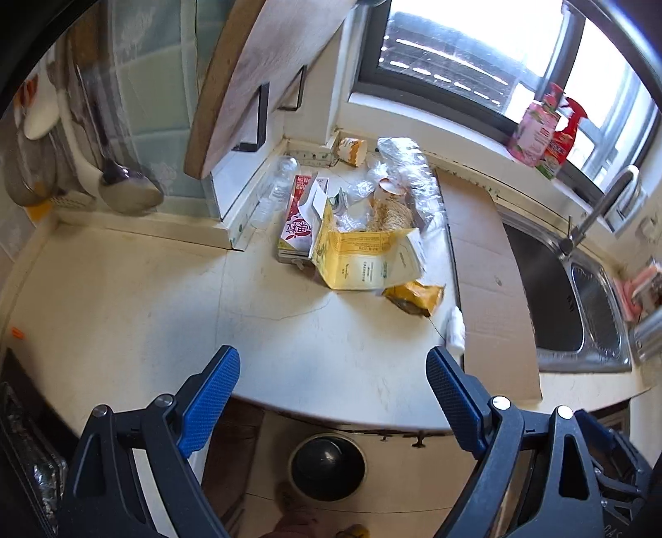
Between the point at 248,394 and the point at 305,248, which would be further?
the point at 305,248

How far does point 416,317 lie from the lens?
318mm

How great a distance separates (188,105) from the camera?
0.178 m

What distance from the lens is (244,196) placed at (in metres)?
0.349

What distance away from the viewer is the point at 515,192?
526 mm

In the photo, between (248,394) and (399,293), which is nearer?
(248,394)

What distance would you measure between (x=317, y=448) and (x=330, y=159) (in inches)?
36.47

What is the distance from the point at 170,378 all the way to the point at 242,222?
23.5 centimetres

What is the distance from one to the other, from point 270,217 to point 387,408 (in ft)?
1.011

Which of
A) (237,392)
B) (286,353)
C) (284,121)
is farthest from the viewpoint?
(284,121)

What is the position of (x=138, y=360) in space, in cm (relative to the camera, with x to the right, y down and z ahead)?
(-23.1, 9.8, 23.4)

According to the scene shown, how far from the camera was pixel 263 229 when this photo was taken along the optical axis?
0.367m

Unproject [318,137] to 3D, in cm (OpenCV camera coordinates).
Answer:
(-2.2, -28.3, 45.3)

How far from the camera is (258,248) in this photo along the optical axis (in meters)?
0.348

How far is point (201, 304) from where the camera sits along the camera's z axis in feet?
0.947

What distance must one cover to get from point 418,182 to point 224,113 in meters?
0.316

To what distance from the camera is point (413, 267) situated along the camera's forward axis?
28.8 cm

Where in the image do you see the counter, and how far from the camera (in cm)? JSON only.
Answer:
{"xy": [290, 330], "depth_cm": 28.8}
